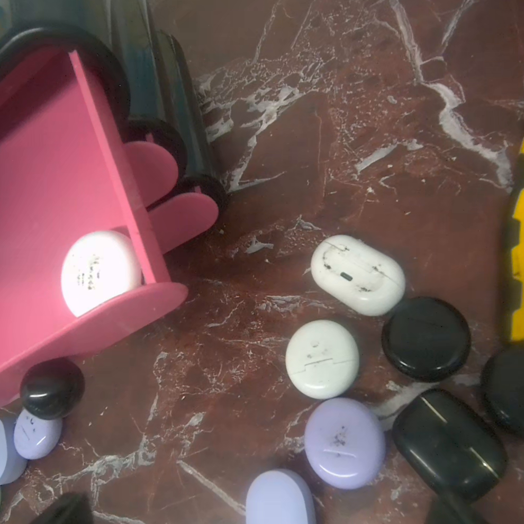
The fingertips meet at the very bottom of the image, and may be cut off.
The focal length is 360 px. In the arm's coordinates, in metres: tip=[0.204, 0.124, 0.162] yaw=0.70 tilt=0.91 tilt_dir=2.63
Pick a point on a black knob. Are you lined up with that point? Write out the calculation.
Black knob: pixel (54, 381)
Where the gripper would land if lowered straight down: (350, 481)
Error right in the image ≈ -0.126 m
Error up in the image ≈ 0.046 m
Image right, in the arm's axes = (cos(yaw), sin(yaw)) = (cos(0.70), sin(0.70)) = (0.765, 0.644)
Image up, in the arm's axes = (-sin(yaw), cos(yaw)) = (-0.644, 0.765)
Move = error right × image right + error up × image up = -0.126 × (0.765, 0.644) + 0.046 × (-0.644, 0.765) = (-0.126, -0.046) m
Goal = tip + move = (0.204, 0.124) + (-0.126, -0.046) = (0.078, 0.078) m
Length of the move = √((-0.126)² + (-0.046)²) = 0.134 m
Lined up (within 0.02 m)? 0.134 ≥ 0.02, so no
